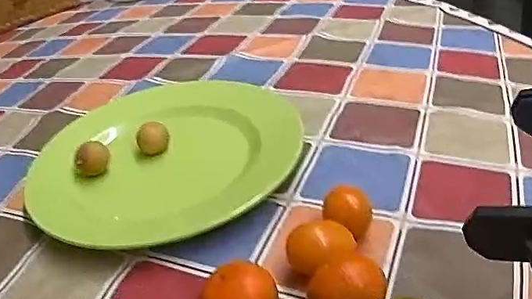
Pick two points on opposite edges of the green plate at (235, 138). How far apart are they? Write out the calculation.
Physical size ≈ 21.6 cm
Edges: (27, 210), (300, 118)
Apparent size = sqrt((300 - 27)^2 + (210 - 118)^2) = 288 px
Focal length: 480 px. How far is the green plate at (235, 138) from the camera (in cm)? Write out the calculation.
Depth = focal length * physical size / apparent size = 480 * 21.6 / 288 = 36.0 cm
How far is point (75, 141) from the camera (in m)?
0.401
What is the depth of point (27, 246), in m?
0.320
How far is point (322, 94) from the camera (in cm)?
44.0
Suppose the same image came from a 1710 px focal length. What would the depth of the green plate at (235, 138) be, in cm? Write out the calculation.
Depth = focal length * physical size / apparent size = 1710 * 21.6 / 288 = 128.2 cm
